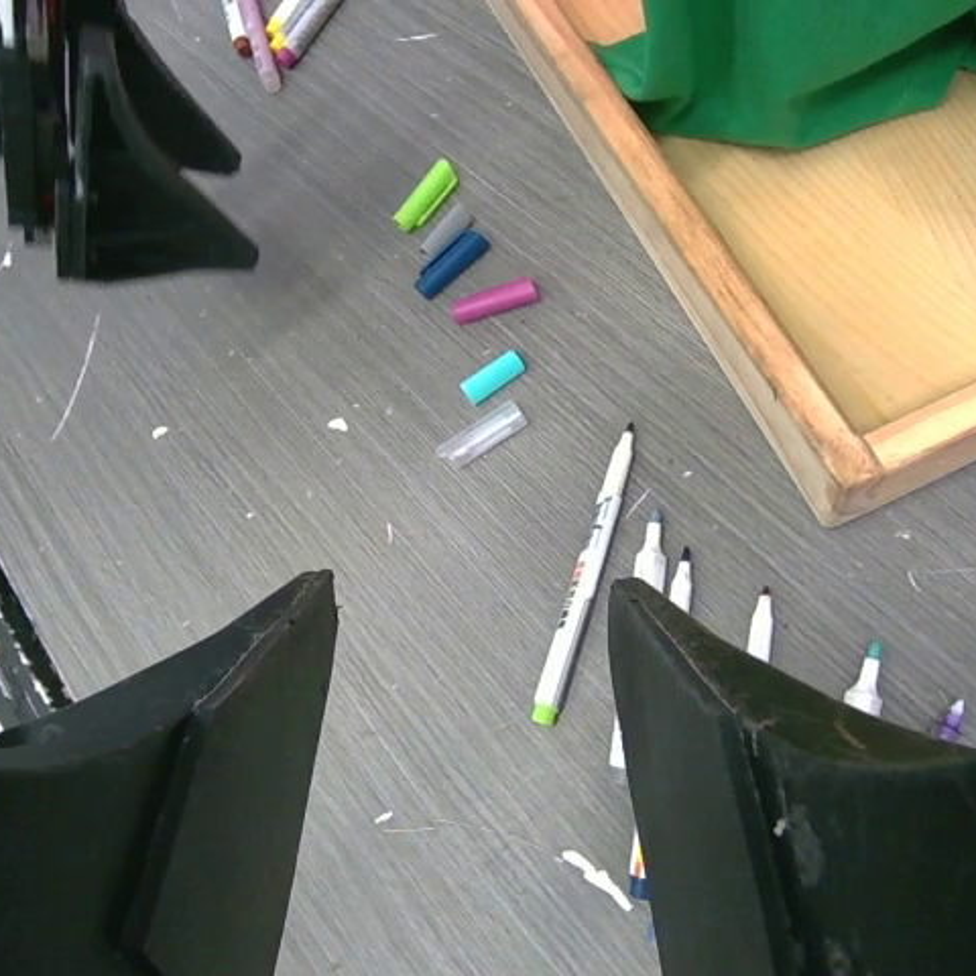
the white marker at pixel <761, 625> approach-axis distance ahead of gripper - 8 cm
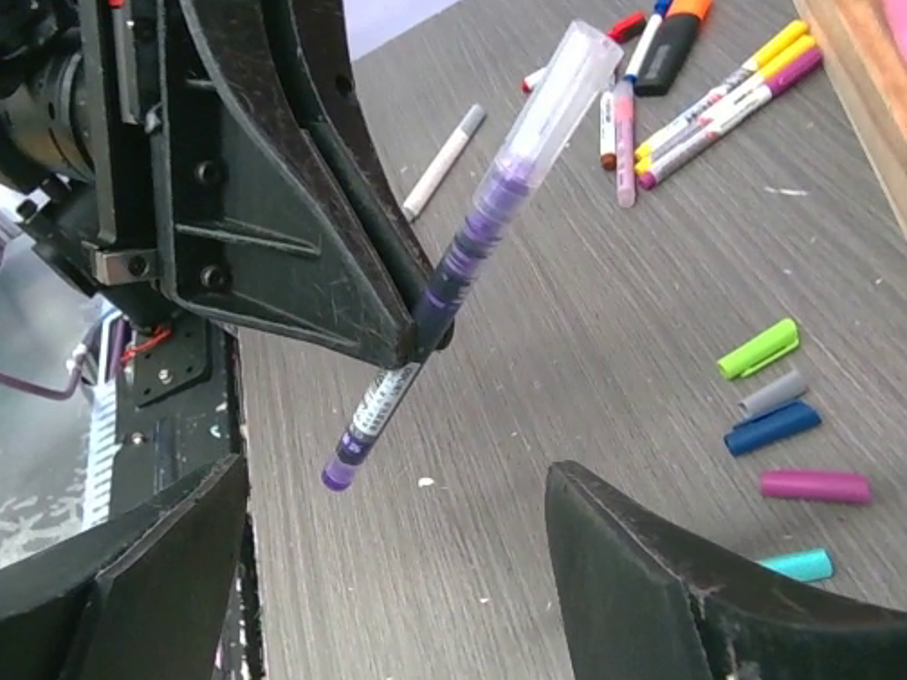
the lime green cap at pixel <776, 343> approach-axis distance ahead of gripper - 16 cm
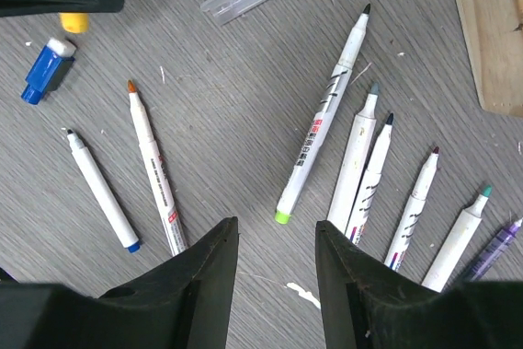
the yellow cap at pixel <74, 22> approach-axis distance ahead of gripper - 8 cm
